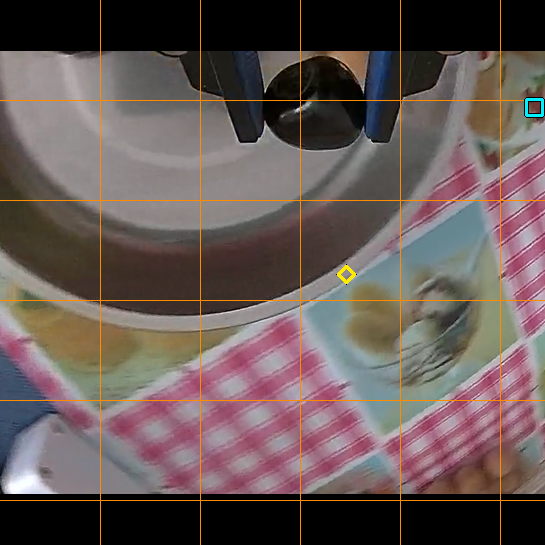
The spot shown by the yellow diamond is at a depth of 19.2 cm.
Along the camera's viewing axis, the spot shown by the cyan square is 21.9 cm out.
